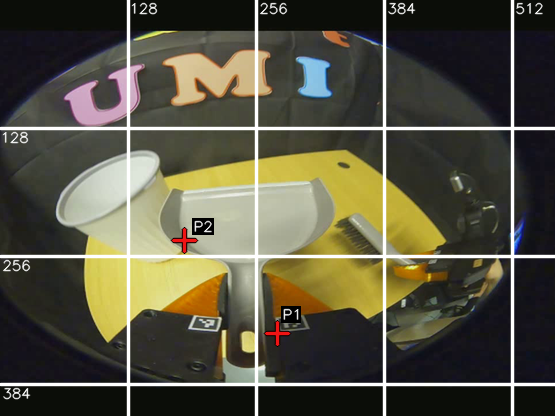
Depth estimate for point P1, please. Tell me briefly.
Point P1 sits about 0.062 m away.
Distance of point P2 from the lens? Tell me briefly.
Around 0.170 m.
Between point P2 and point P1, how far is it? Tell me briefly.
It's about 0.148 m.
